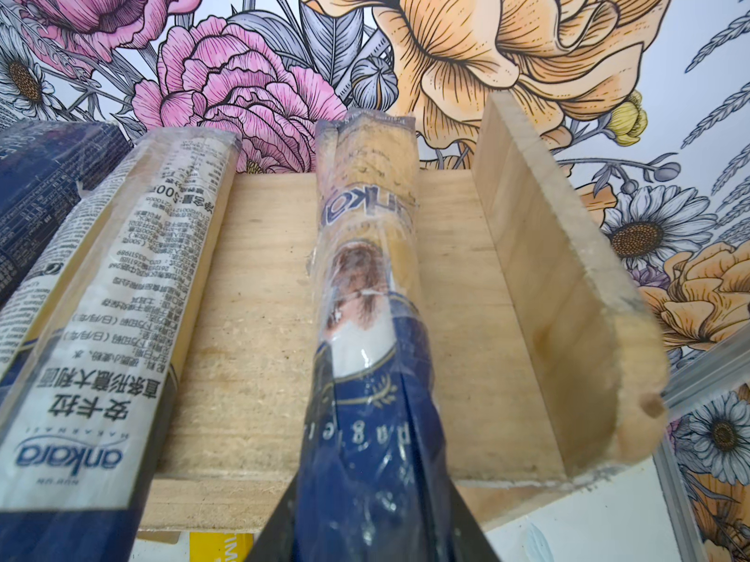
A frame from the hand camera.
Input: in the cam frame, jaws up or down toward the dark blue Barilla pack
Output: Up
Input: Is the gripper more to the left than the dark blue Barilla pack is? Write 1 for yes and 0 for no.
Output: 0
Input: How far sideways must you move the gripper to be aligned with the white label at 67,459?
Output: Left: 3.8 inches
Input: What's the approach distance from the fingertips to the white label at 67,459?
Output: 0.3 inches
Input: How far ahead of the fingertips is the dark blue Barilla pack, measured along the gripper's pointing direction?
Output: 4.8 inches
